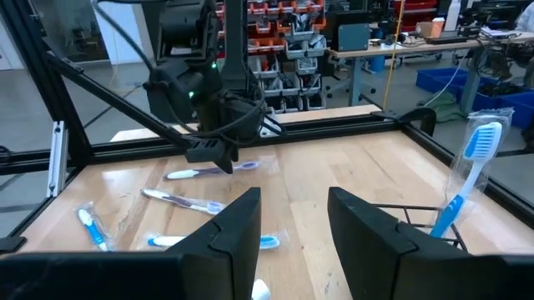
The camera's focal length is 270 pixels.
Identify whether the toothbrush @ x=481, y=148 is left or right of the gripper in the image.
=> right
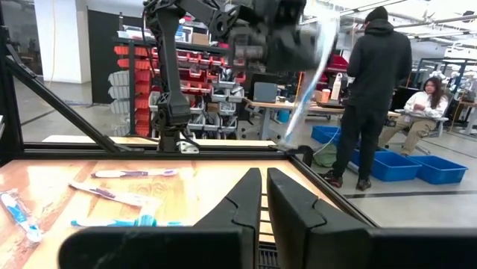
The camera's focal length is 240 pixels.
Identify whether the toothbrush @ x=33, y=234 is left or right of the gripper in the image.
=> left
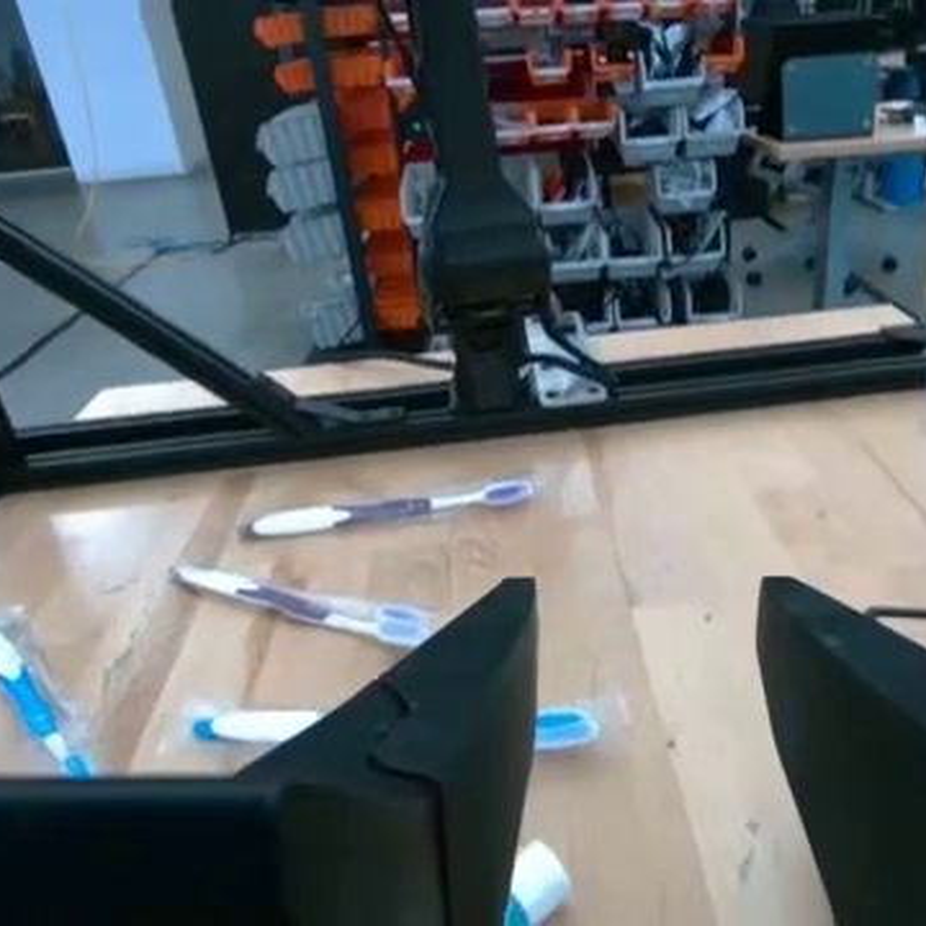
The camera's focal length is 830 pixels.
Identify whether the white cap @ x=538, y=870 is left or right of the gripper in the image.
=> left
